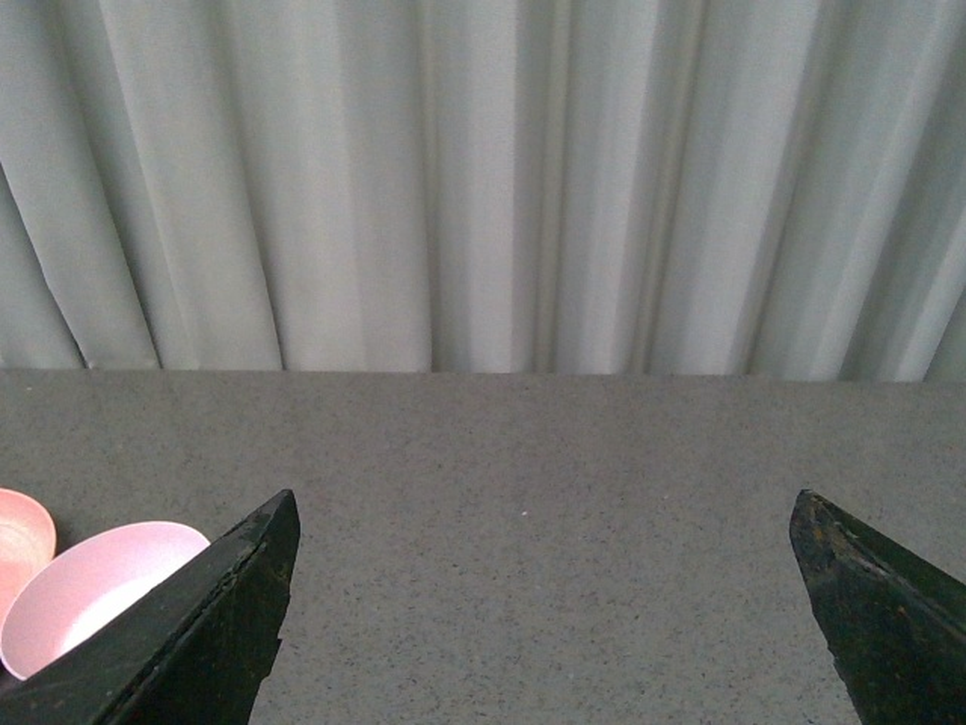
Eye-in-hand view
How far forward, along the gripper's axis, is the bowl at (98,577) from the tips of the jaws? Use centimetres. 21 centimetres
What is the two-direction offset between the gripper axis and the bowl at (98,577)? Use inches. Left: 11 inches; down: 10 inches
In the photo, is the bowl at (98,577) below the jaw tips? Yes
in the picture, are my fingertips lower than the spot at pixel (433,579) No
